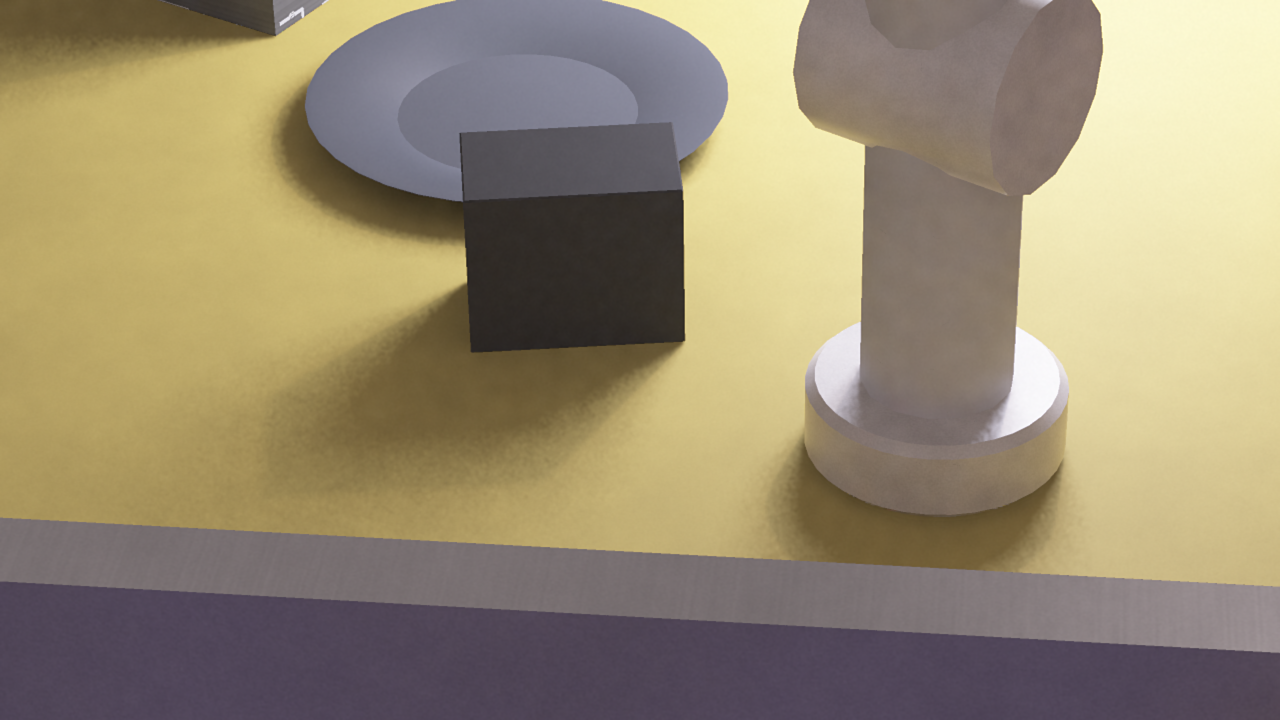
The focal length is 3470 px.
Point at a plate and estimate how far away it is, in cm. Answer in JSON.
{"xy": [505, 81], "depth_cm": 168.4}
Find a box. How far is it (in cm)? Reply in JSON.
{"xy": [573, 237], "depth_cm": 146.6}
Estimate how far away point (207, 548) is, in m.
0.671
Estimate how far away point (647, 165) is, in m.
1.474
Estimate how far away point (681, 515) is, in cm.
139.6
